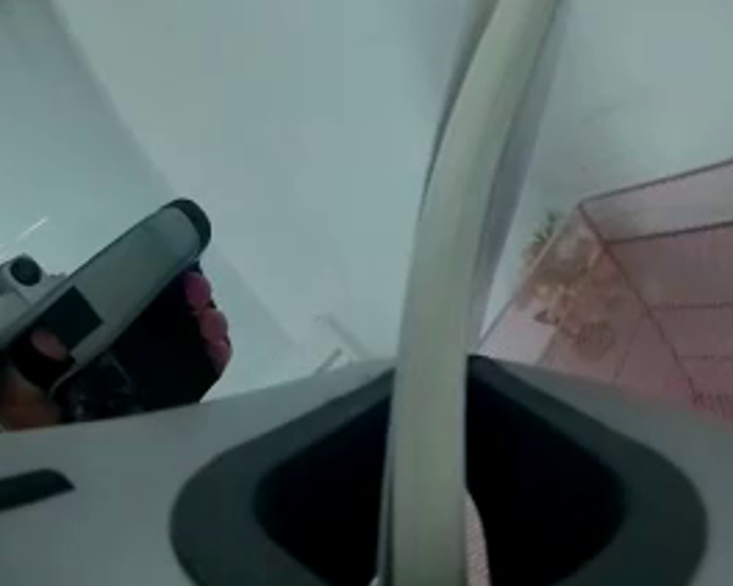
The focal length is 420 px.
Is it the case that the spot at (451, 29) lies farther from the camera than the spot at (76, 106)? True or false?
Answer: False
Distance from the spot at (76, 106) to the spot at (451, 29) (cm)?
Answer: 115.8
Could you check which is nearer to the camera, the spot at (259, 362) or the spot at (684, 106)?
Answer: spot at (684, 106)
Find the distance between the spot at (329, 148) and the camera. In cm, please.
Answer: 75.4
